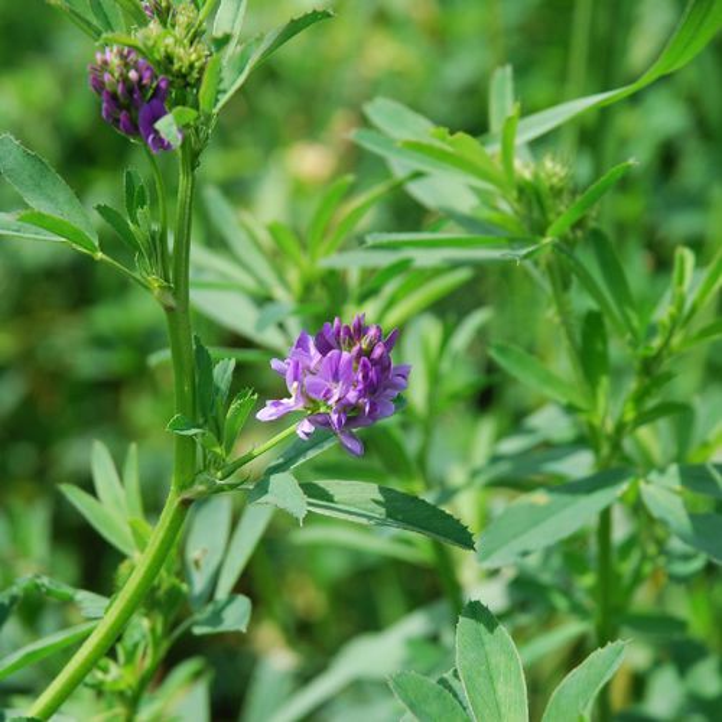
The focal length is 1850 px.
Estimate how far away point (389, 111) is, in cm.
37.7
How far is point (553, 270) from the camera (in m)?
0.364
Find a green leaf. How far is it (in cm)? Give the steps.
Location: (384, 510)
Edge pixels: (301, 487), (468, 532)
Apparent size = sqrt((468 - 301)^2 + (532 - 487)^2) = 173 px
Physical size ≈ 2.8 cm
Depth = focal length * physical size / apparent size = 1850 * 2.8 / 173 = 29.9 cm
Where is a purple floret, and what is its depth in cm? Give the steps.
Location: (340, 380)
Edge pixels: (262, 420), (397, 335)
Apparent size = sqrt((397 - 262)^2 + (420 - 335)^2) = 160 px
Physical size ≈ 2.6 cm
Depth = focal length * physical size / apparent size = 1850 * 2.6 / 160 = 30.1 cm
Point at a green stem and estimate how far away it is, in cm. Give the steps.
Location: (176, 488)
Edge pixels: (46, 718), (189, 150)
Apparent size = sqrt((189 - 46)^2 + (718 - 150)^2) = 586 px
Physical size ≈ 9.6 cm
Depth = focal length * physical size / apparent size = 1850 * 9.6 / 586 = 30.3 cm
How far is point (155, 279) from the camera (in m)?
0.297
